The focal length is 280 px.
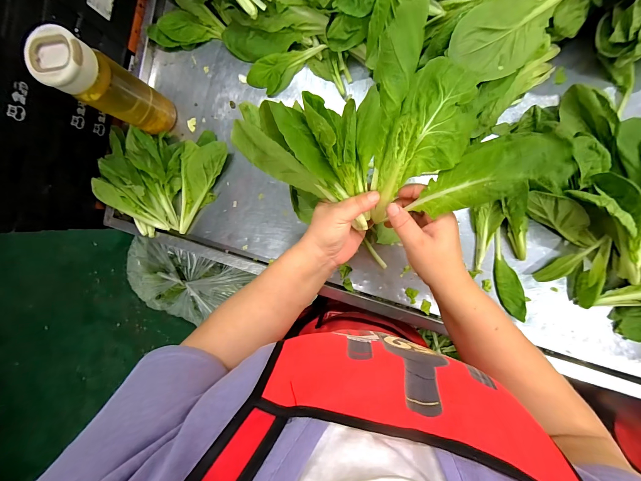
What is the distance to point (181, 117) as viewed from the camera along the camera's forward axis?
0.544 meters

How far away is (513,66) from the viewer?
0.399m

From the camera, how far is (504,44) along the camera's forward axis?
39.9 cm

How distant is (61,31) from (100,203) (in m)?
0.298

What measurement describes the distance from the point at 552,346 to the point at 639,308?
132mm

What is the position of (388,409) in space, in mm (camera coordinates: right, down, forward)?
(48, 119, 199)

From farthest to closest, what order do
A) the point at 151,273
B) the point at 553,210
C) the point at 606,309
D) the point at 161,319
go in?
the point at 161,319
the point at 151,273
the point at 606,309
the point at 553,210

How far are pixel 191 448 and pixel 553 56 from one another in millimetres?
651

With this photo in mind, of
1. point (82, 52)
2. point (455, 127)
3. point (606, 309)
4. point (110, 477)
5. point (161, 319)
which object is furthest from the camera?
point (161, 319)

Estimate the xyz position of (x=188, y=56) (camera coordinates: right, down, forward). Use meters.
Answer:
(-0.251, -0.349, 0.539)

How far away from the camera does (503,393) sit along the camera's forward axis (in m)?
0.234

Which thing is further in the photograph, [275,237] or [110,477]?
[275,237]

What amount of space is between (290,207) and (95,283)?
1564mm

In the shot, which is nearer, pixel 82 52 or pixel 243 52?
pixel 82 52

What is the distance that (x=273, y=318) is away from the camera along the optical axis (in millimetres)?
344

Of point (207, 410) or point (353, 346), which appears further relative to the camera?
point (353, 346)

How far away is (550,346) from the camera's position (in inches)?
18.23

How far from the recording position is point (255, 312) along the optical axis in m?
0.343

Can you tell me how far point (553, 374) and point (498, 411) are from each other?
0.494 ft

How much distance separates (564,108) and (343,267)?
41.0cm

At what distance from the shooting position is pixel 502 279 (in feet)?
1.528

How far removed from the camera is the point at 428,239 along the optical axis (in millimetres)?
308

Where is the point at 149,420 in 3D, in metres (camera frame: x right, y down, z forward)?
(-0.120, 0.127, 0.199)
